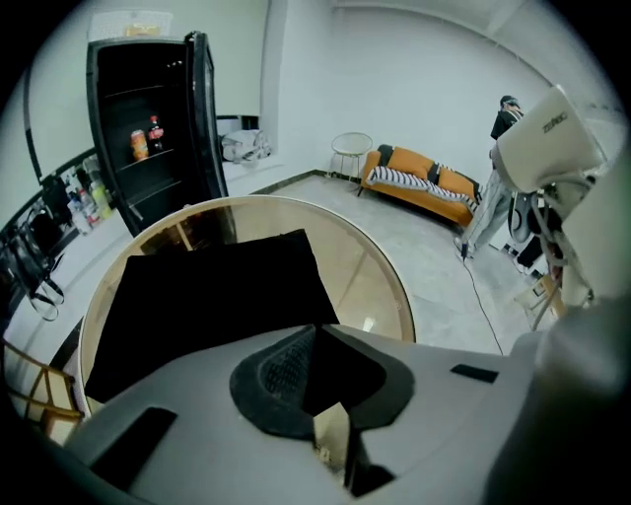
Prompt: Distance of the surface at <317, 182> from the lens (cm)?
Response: Roughly 199.1 cm

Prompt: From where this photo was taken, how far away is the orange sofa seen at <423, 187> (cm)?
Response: Roughly 131.5 cm

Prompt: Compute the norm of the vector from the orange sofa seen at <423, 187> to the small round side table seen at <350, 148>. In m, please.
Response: Roughly 1.180 m

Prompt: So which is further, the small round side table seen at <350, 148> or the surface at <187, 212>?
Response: The small round side table seen at <350, 148>

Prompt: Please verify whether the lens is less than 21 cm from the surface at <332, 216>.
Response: No

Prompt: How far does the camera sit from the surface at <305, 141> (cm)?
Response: Roughly 167.0 cm

